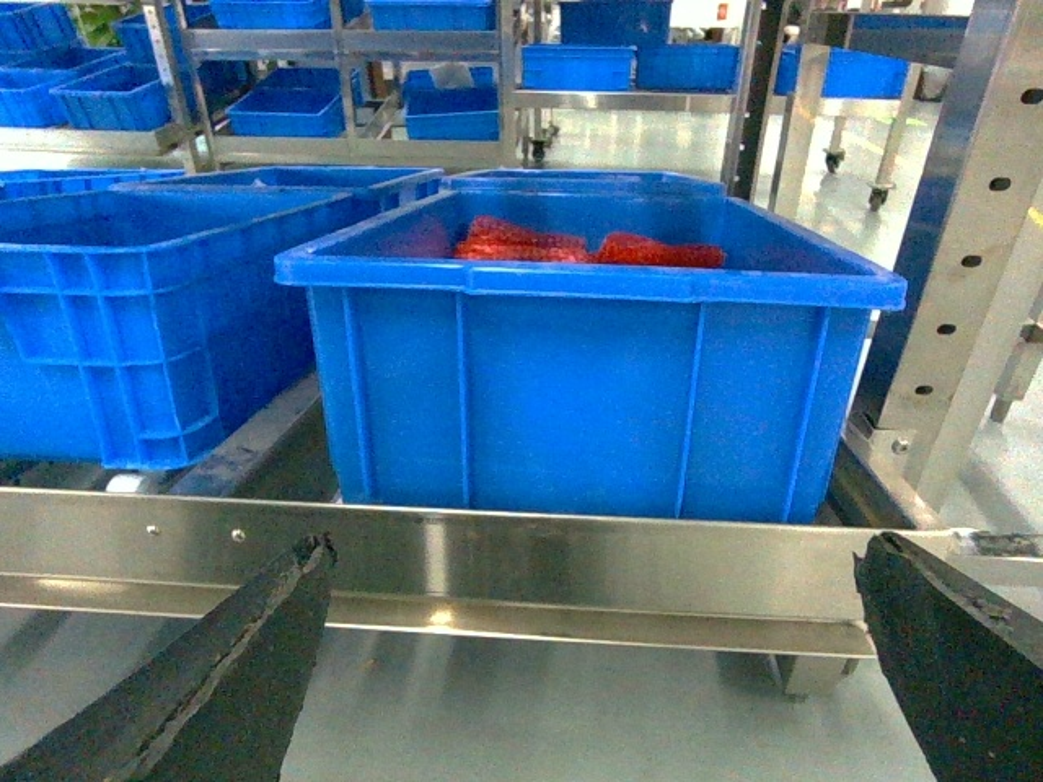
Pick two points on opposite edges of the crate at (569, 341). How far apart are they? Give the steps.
Physical size ≈ 32.0 cm
Endpoints: (312, 330), (862, 354)
Size in pixels = √((862 - 312)² + (354 - 330)²) = 551 px
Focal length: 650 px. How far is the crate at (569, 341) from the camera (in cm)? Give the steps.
Depth = focal length · physical size / size in pixels = 650 · 32.0 / 551 = 37.7 cm
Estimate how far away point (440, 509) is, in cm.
43.8
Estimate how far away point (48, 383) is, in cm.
46.3
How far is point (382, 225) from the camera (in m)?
0.511
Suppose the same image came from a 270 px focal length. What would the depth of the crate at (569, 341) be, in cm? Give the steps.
Depth = focal length · physical size / size in pixels = 270 · 32.0 / 551 = 15.7 cm
